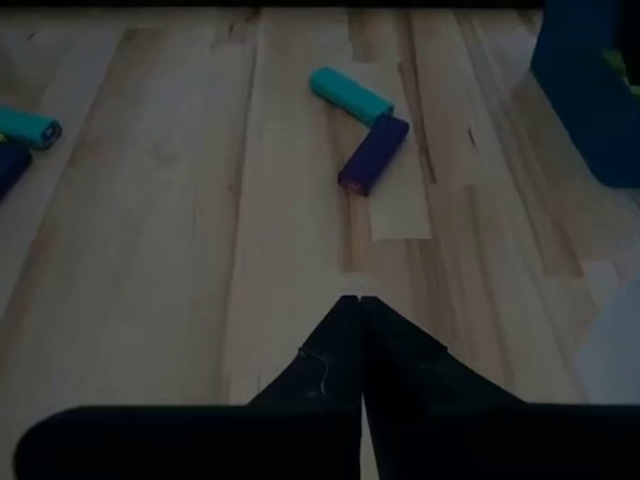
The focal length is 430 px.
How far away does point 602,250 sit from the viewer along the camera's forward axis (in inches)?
11.47

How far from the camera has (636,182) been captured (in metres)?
0.316

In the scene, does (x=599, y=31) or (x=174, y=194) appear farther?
(x=599, y=31)

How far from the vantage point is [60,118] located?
35.7 centimetres

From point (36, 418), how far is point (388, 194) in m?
0.254

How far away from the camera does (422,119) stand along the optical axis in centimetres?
36.5

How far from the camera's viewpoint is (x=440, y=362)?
0.070 meters

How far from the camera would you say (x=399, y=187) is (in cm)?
32.0

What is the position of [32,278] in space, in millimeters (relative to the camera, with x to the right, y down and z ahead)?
(-183, 24, 272)

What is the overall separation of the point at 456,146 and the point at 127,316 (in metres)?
0.271

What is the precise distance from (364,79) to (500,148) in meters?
0.136

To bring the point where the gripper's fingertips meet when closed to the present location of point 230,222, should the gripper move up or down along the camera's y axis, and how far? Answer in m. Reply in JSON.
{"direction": "up", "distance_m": 0.032}

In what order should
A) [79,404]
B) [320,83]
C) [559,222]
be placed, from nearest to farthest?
[79,404]
[559,222]
[320,83]

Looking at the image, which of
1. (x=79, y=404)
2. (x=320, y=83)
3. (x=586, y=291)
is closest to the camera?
(x=79, y=404)

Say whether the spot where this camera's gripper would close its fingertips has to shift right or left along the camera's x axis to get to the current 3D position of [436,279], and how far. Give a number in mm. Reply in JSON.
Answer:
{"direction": "right", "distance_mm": 65}

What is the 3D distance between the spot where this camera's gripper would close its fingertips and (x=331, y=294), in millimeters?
161

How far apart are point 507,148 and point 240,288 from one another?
238 mm

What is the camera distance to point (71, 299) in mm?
264

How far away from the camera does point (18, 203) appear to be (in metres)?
0.305

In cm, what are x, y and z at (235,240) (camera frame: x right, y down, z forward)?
(-5.7, 0.1, 29.1)

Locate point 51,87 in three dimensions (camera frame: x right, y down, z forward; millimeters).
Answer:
(-239, -136, 380)

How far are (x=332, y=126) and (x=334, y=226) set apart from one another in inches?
4.03

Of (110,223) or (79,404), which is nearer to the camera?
(79,404)

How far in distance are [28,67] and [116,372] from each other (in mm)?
324

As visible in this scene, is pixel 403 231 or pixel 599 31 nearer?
pixel 403 231

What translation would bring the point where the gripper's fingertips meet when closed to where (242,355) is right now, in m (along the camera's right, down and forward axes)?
(-0.055, 0.047, 0.137)

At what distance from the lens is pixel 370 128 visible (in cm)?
35.5
